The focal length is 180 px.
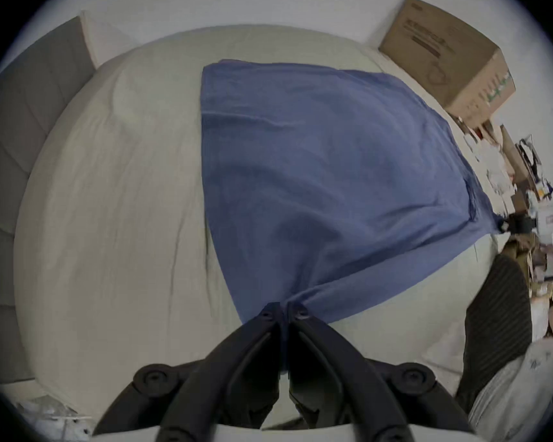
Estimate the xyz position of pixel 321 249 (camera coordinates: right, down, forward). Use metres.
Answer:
(0.045, 0.028, 0.178)

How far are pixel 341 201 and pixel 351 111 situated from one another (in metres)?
0.174

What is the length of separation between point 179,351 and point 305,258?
156 millimetres

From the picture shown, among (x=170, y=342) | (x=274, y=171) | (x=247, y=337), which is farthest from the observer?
(x=274, y=171)

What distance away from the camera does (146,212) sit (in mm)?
160

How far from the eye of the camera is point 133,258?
0.473ft

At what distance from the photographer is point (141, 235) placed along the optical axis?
152mm

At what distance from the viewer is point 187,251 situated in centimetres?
15.9

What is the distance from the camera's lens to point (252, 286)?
0.159m

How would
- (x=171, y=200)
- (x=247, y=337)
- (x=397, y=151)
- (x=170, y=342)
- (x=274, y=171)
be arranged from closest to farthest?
(x=247, y=337)
(x=170, y=342)
(x=171, y=200)
(x=274, y=171)
(x=397, y=151)

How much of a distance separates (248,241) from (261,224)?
0.021 m

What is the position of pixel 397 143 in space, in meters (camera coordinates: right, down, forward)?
(0.200, -0.133, 0.246)

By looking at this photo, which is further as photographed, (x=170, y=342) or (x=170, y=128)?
(x=170, y=128)

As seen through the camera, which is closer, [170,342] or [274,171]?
[170,342]

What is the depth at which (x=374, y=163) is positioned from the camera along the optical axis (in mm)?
227

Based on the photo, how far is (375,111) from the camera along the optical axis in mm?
261

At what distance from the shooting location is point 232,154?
20.0 cm

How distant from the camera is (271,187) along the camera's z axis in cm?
19.3

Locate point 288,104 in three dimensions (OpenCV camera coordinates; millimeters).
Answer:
(16, -175, 240)

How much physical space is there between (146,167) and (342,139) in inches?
10.11

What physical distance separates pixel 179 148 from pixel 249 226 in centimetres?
13.0

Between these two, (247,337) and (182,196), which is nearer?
(247,337)

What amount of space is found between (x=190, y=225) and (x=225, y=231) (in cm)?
3.6
